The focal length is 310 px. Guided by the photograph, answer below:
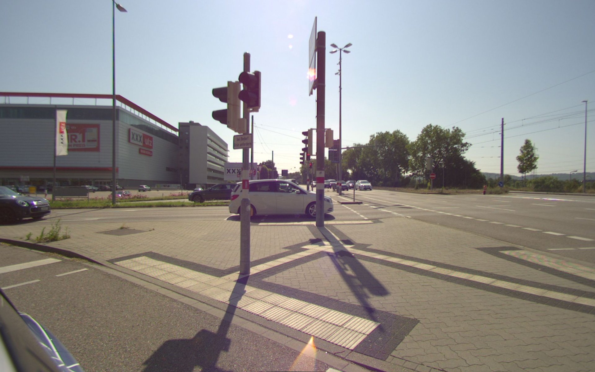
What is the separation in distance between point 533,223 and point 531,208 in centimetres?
570

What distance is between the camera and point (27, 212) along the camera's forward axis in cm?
1244

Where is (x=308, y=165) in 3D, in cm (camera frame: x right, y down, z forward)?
(95, -116, 1924)

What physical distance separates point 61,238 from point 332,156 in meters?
31.4

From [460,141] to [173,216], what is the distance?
246ft

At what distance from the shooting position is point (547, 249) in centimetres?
616

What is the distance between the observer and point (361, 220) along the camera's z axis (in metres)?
11.4

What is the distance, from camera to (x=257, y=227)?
9831 millimetres

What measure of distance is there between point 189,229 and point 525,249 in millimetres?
8272

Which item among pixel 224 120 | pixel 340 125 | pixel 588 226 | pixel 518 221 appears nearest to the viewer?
pixel 224 120

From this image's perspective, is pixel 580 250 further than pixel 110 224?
No

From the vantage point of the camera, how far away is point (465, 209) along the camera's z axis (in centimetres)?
1438

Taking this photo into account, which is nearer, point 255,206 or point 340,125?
point 255,206

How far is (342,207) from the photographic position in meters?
16.3

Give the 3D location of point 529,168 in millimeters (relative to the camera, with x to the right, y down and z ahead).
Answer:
(38380, -2563, 50152)

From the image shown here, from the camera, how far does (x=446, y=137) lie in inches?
2697

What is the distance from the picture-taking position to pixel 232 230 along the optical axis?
932 cm

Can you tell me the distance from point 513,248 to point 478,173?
70.0 m

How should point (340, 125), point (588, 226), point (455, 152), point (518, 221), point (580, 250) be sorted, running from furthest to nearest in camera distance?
point (455, 152) > point (340, 125) > point (518, 221) > point (588, 226) > point (580, 250)

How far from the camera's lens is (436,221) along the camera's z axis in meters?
10.4

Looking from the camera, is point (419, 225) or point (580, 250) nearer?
point (580, 250)

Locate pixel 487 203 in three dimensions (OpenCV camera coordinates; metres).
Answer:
(11.03, 1.01, 17.56)

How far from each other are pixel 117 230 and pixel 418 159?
75175mm
